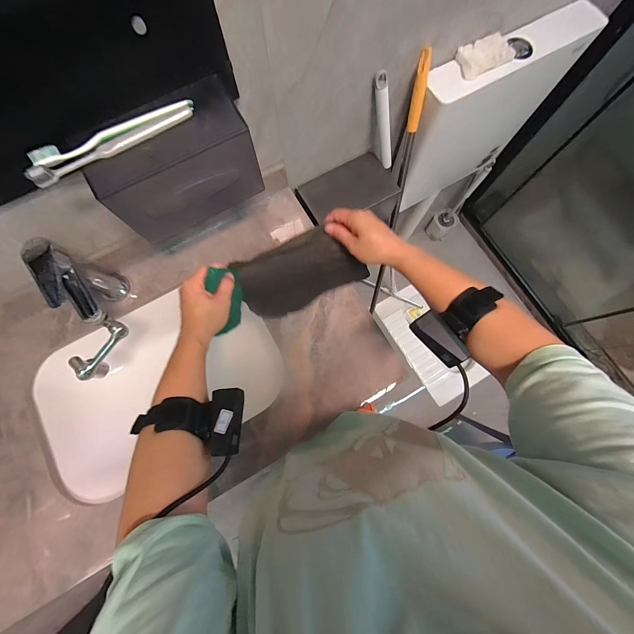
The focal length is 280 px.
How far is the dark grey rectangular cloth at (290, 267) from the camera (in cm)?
46.0
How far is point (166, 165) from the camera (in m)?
0.329
